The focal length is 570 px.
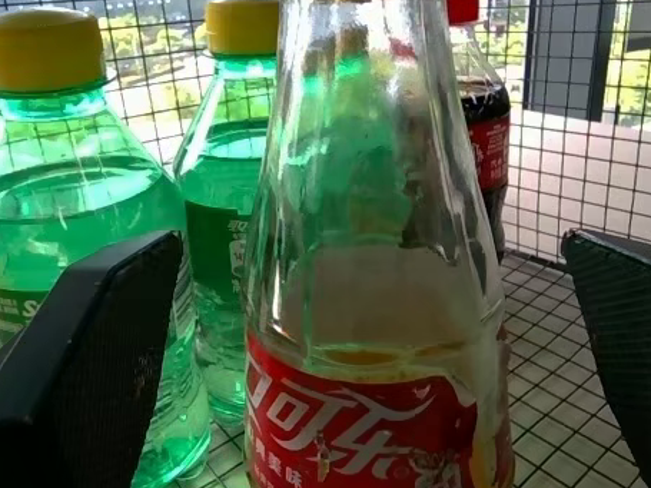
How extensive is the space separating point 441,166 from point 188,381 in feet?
0.411

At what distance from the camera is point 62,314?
0.067m

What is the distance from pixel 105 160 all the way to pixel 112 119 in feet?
0.045

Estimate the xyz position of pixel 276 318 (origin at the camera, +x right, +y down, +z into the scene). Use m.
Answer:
(-0.008, 0.013, 0.098)

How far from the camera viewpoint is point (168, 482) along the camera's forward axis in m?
0.192

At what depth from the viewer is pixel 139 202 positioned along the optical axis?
15.5 cm

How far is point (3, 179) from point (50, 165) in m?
0.012

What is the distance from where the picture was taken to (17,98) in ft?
0.447

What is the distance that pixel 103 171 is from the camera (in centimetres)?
15.0

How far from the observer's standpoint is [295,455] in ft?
0.328

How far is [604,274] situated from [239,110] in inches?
5.01

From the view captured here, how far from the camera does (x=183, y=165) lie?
187 mm

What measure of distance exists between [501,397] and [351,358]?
3.0 cm

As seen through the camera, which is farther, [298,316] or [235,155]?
[235,155]

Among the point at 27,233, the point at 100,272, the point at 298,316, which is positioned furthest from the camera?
the point at 27,233

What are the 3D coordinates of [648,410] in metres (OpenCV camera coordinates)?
(0.044, 0.022, 0.077)

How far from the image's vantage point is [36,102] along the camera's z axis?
138 millimetres

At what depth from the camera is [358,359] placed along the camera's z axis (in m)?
0.092

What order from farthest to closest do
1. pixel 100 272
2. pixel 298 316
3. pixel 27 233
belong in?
1. pixel 27 233
2. pixel 298 316
3. pixel 100 272

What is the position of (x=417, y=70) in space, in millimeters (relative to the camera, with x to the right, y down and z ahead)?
(14, -27, 88)

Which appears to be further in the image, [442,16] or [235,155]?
[235,155]

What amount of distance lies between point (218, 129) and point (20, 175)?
2.44 inches
